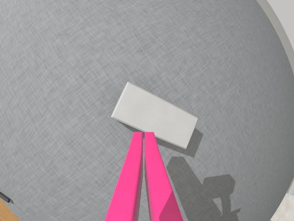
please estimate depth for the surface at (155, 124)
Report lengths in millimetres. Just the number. 109
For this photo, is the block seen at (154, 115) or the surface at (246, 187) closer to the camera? block seen at (154, 115)
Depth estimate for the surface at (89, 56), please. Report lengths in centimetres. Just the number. 12.8
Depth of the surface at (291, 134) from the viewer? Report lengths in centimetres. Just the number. 26.4
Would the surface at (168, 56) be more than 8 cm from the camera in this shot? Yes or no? yes
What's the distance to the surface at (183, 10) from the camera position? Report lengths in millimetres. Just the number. 159
